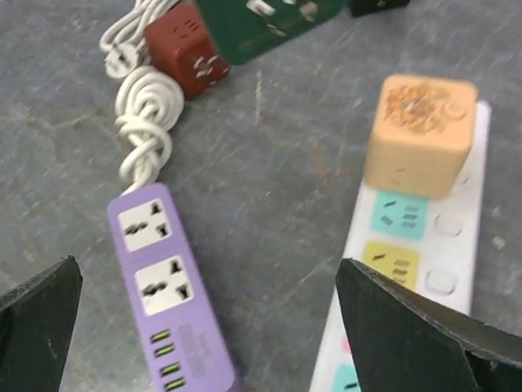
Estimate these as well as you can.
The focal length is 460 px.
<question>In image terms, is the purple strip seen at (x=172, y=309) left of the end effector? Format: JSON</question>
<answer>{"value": true}</answer>
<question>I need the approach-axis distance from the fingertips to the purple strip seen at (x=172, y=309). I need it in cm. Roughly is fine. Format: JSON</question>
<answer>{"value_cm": 6}</answer>
